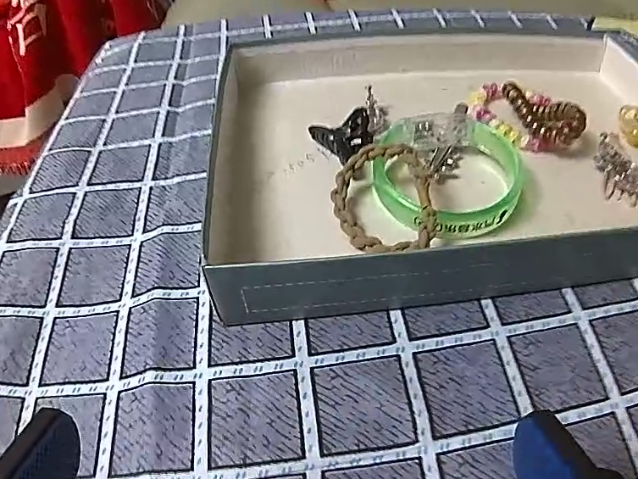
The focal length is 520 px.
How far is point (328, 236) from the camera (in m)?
0.238
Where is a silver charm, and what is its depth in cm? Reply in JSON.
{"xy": [621, 175], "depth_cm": 24.8}
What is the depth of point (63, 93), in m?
0.816
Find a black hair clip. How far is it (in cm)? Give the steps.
Position in the image: (343, 140)
Opposite edges: (322, 147), (370, 128)
Span in pixels = sqrt((370 - 322)^2 + (147 - 128)^2) = 52 px
Real span: about 2.7 cm
Depth = focal length * real span / span in pixels = 520 * 2.7 / 52 = 27.0 cm
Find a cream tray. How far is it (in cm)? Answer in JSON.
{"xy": [278, 274], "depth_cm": 18.9}
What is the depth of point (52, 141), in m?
0.323
